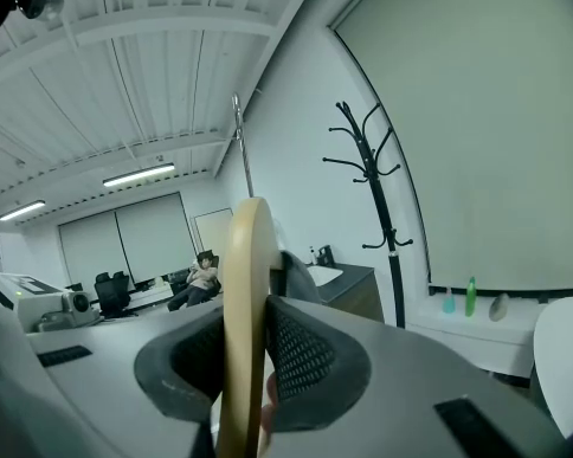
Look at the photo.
Taking depth into account, the point at (91,181) and the point at (123,77) are 2.58 metres apart.
The actual distance between the point at (285,223) and the point at (248,292) is close to 2.12 metres.
The Euclidean distance from the point at (194,213) to the point at (288,44) measures 3.88 metres.
Of the point at (109,282) and the point at (91,181), the one nearer the lens is the point at (91,181).
